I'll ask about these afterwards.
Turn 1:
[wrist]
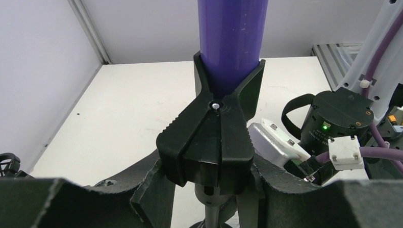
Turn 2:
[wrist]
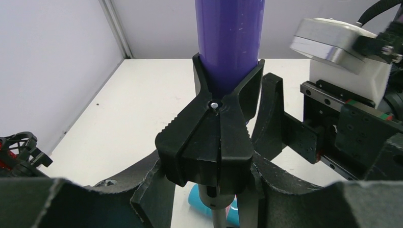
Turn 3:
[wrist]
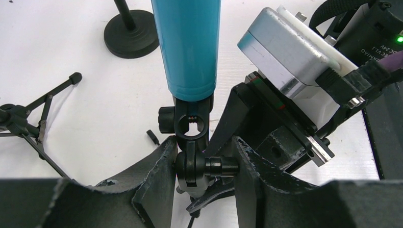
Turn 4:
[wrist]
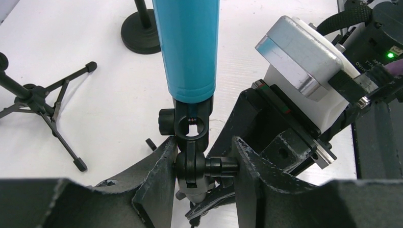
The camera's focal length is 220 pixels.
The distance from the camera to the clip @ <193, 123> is 14 centimetres.
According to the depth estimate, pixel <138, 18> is 44 centimetres from the camera.
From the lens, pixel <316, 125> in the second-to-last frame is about 14 centimetres away.
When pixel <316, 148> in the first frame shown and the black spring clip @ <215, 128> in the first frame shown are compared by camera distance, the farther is pixel <316, 148> in the first frame shown.
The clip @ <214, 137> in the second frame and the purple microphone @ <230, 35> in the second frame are 5 centimetres apart.
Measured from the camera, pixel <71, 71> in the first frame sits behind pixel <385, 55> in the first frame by 42 centimetres.
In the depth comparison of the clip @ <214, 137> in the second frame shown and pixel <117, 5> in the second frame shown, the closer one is the clip @ <214, 137> in the second frame shown.
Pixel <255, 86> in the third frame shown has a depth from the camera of 15 centimetres.
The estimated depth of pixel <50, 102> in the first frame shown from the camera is 58 centimetres.
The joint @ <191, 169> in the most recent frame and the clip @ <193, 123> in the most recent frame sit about 3 centimetres from each other.
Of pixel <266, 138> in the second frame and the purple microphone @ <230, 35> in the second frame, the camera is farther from pixel <266, 138> in the second frame.
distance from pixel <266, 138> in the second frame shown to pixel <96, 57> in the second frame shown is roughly 61 centimetres
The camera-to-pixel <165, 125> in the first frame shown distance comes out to 54 centimetres.
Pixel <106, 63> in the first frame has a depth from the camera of 79 centimetres.
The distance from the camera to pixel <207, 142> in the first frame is 9 centimetres.
